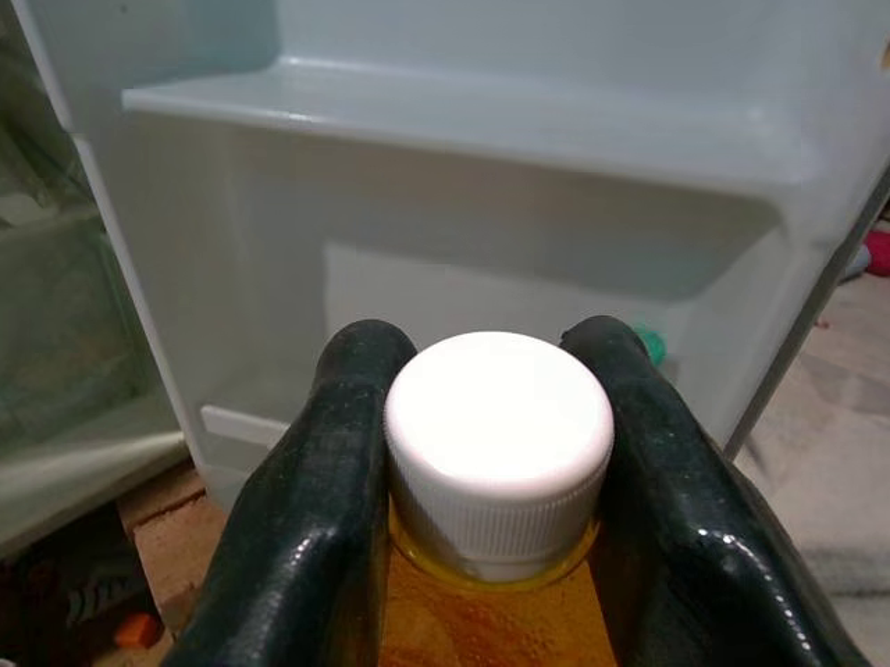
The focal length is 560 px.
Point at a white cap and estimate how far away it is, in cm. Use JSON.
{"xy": [498, 430], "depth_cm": 6.5}
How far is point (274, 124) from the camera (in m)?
0.260
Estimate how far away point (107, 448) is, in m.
0.544
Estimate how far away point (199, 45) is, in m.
0.279
